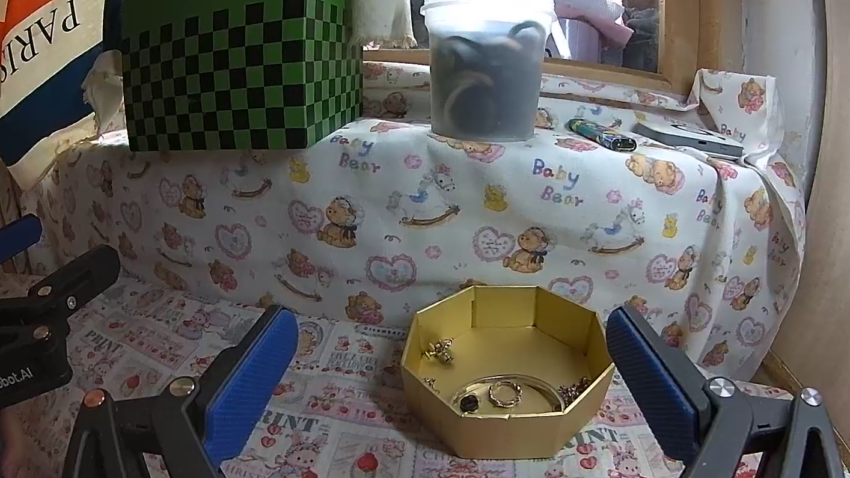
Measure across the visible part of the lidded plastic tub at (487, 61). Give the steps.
Real span ≈ 7.8 cm
Edge pixels: (429, 58), (542, 66)
Apparent span = sqrt((542 - 429)^2 + (66 - 58)^2) = 113 px
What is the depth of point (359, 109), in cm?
32.4
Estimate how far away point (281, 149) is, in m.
0.232
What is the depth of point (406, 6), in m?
0.259
